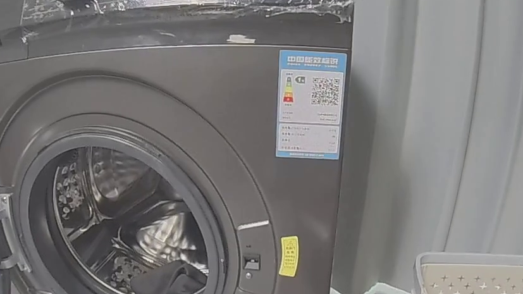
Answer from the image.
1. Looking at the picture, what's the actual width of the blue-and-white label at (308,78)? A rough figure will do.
0.07 meters
